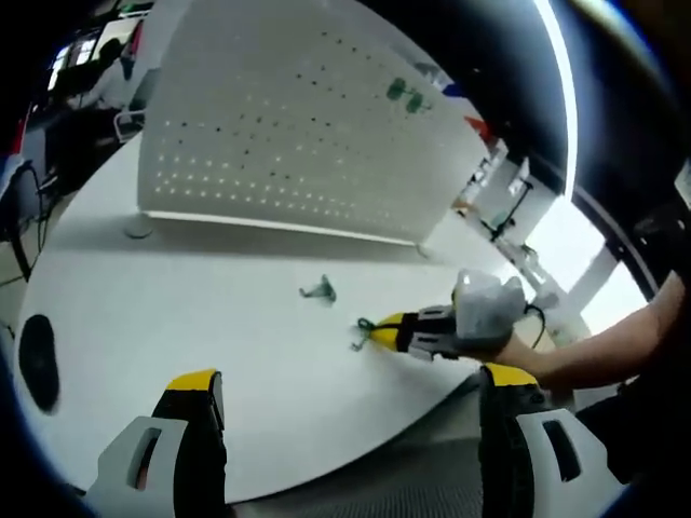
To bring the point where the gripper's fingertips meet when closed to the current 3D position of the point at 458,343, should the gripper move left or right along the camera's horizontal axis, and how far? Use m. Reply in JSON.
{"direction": "right", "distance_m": 0.122}

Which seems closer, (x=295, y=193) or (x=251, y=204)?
(x=251, y=204)

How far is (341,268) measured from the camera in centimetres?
40.7

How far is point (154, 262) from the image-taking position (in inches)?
8.52

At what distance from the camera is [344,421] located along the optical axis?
20.0 cm

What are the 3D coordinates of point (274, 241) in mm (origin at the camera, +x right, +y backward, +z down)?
(-126, -373, -39)

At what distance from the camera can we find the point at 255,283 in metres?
0.287

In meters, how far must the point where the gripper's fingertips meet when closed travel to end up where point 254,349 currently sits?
0.142

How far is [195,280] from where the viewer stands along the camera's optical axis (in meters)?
0.238

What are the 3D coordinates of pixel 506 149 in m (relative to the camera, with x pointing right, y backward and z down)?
(3.398, -3.631, -2.475)

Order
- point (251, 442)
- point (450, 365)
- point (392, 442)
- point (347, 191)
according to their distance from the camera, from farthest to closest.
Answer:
point (347, 191) > point (450, 365) > point (392, 442) > point (251, 442)

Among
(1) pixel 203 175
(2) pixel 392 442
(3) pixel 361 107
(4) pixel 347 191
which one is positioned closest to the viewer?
(2) pixel 392 442

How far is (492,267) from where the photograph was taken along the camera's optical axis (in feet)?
3.534

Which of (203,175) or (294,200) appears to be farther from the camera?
(294,200)

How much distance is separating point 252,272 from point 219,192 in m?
0.138

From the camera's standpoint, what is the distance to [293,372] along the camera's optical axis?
220 millimetres

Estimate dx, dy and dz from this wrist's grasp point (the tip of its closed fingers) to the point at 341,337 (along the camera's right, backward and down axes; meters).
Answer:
(-0.007, -0.165, 0.045)

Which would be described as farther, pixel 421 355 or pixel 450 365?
pixel 450 365

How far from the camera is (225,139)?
24.8 centimetres

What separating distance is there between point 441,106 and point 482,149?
22.7 centimetres

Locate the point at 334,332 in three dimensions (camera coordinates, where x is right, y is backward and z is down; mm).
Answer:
(-20, -289, 89)

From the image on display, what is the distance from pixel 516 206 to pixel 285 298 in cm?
232.7

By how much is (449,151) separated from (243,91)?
0.439 meters

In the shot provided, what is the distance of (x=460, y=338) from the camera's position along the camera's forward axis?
8.30 inches

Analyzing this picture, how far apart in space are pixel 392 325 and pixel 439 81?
10.833 feet

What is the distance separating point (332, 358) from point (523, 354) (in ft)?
0.739

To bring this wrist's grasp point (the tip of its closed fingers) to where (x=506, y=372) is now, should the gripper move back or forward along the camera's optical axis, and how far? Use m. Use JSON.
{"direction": "back", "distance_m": 0.041}
